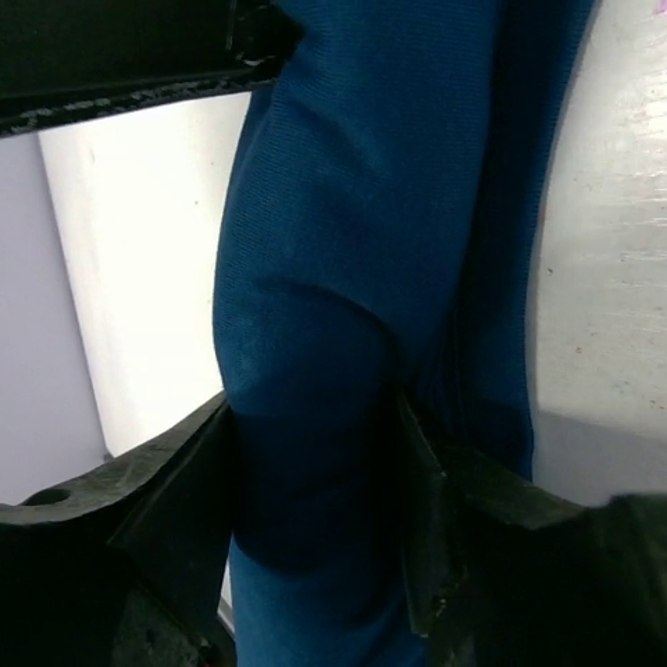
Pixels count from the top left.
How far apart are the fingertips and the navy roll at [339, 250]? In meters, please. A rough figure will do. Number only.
0.05
